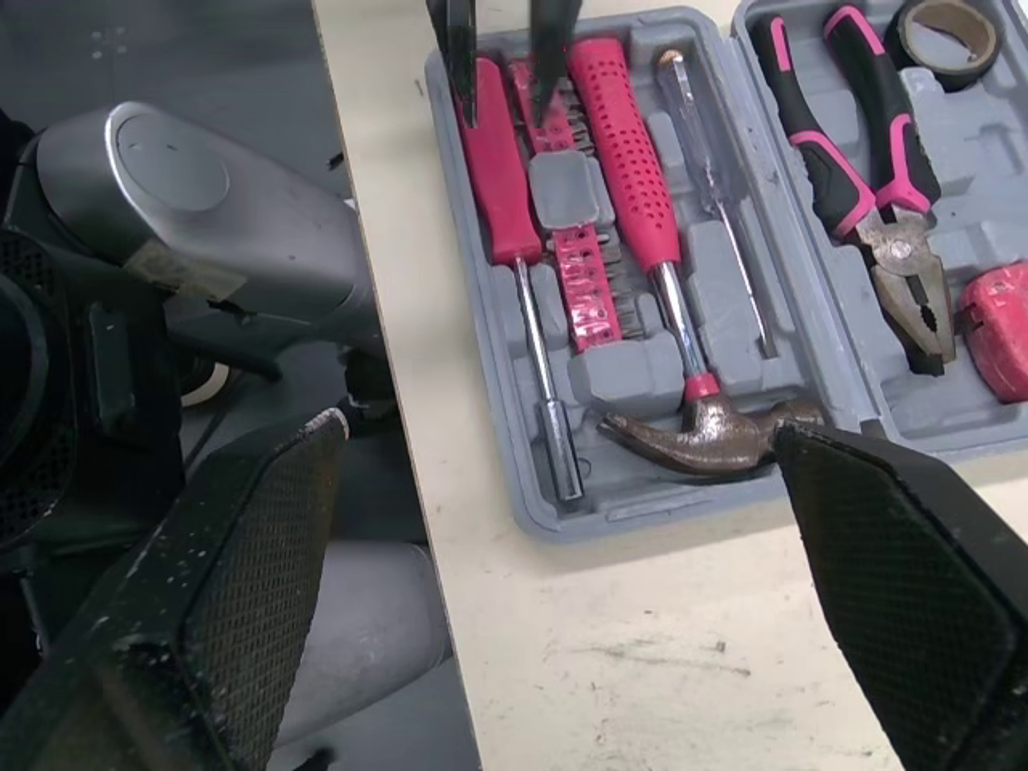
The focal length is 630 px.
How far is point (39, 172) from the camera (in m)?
0.306
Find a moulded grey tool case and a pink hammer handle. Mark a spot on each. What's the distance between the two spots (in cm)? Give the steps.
Moulded grey tool case: pixel (840, 357), depth ~ 21.7 cm
Pink hammer handle: pixel (640, 199), depth ~ 23.1 cm
Gap in the image plane ~ 8.9 cm
Depth gap = 23.1 - 21.7 = 1.4 cm
Total distance = sqrt(gap in the image plane**2 + depth gap**2) = sqrt(8.9**2 + 1.4**2) = 9.0 cm
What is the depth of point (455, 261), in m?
0.244
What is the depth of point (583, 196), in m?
0.232
